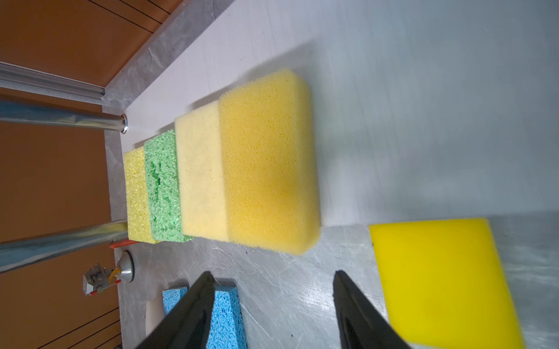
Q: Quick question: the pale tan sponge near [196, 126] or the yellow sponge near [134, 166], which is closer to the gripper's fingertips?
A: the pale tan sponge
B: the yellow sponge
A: A
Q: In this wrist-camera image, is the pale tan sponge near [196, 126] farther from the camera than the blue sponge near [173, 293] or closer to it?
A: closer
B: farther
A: A
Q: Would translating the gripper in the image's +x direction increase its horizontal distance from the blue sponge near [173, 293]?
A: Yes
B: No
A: A
